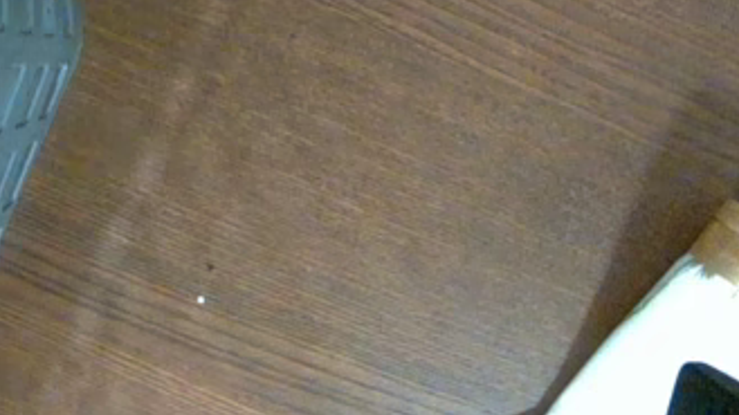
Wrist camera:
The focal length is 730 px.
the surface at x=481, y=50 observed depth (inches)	12.0
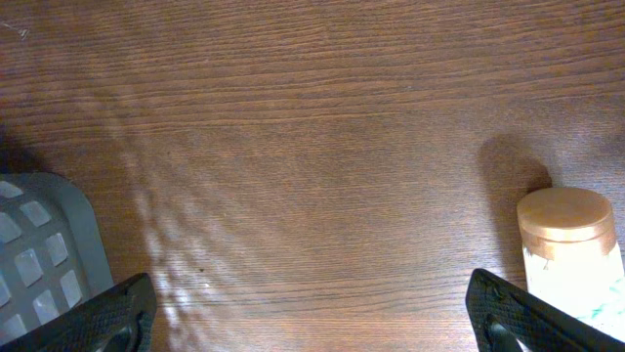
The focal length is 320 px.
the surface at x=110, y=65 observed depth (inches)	9.1
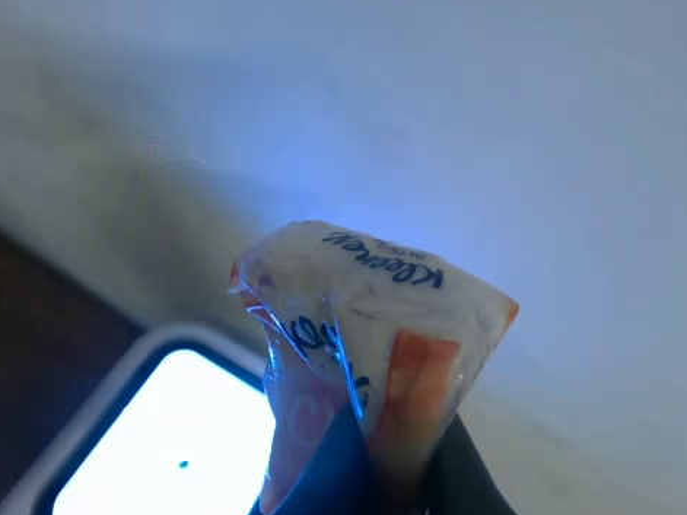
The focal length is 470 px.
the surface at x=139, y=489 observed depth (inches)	7.3
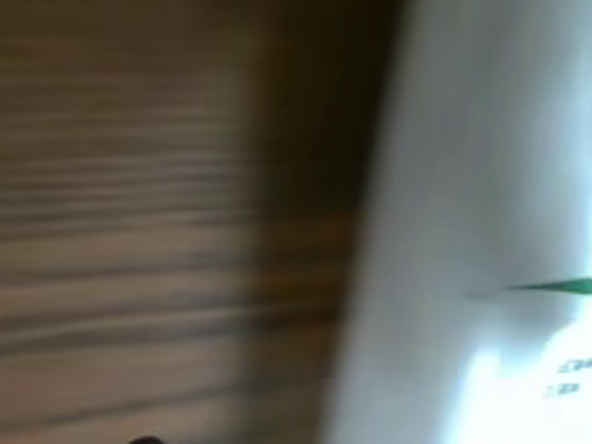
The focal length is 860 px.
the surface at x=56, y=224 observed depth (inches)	5.0
